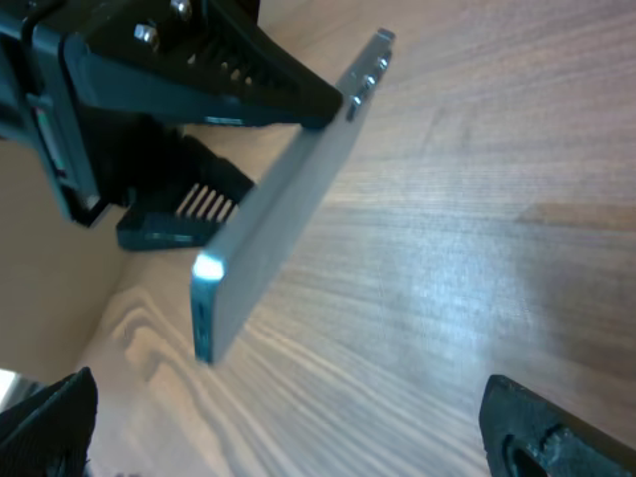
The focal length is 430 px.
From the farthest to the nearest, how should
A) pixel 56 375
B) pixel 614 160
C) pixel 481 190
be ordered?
1. pixel 56 375
2. pixel 481 190
3. pixel 614 160

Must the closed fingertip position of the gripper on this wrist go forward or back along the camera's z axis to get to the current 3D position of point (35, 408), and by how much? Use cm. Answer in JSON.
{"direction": "back", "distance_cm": 2.3}

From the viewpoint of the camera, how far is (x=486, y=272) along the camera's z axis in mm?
280

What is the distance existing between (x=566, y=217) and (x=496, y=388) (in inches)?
8.06

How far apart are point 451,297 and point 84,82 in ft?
0.805

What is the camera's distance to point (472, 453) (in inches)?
9.39

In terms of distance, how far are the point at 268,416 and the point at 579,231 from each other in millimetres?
268

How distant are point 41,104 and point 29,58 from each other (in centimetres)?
1.4

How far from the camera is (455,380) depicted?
0.263 metres

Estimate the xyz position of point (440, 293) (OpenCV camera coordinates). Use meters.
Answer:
(0.082, 0.037, 0.296)

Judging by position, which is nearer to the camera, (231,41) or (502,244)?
(231,41)

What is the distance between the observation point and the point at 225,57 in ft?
0.470

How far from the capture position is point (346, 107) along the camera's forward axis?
0.510ft

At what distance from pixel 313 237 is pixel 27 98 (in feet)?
1.019

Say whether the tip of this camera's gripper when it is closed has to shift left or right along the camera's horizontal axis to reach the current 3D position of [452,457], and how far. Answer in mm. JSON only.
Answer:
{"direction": "right", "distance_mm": 82}

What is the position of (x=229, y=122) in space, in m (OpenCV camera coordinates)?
(-0.028, -0.037, 0.134)

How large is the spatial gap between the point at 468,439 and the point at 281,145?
416 mm

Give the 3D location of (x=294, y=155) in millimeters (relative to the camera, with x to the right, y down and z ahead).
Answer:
(-7, -26, 134)

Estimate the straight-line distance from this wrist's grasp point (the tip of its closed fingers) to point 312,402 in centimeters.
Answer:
25.5

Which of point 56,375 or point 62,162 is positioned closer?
point 62,162

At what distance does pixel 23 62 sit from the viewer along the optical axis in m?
0.121

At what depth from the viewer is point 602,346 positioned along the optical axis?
0.720ft

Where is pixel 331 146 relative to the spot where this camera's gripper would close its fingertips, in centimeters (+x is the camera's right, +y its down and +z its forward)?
(1.2, -6.9, 6.7)

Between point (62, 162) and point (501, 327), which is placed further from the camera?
point (501, 327)

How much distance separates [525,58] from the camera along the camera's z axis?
336mm

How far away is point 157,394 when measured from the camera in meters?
0.506

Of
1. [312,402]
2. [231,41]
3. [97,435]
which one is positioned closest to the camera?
[231,41]
